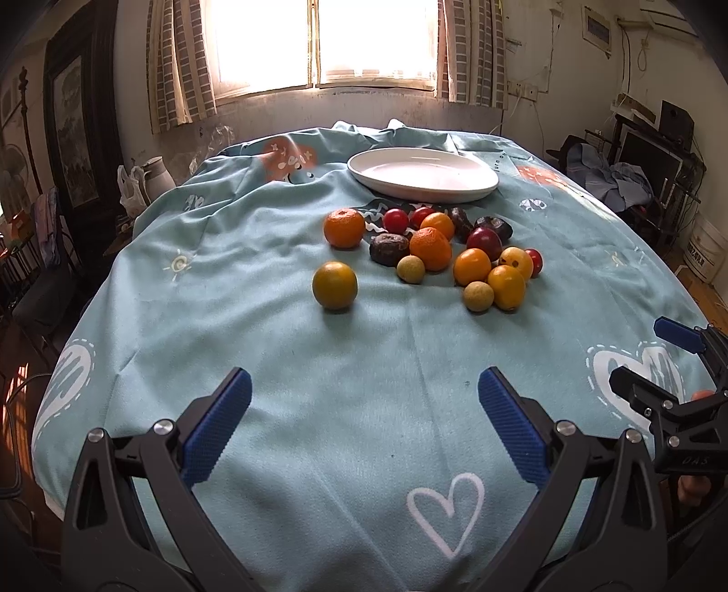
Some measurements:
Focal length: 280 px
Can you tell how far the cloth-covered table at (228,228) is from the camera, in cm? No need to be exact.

Roughly 34 centimeters from the viewpoint.

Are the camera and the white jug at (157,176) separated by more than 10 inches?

Yep

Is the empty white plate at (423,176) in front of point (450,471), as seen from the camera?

Nope

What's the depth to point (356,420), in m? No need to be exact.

Around 0.16 meters.

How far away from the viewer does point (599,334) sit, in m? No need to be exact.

The camera is 0.20 meters from point (599,334).

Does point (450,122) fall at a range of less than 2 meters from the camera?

Yep

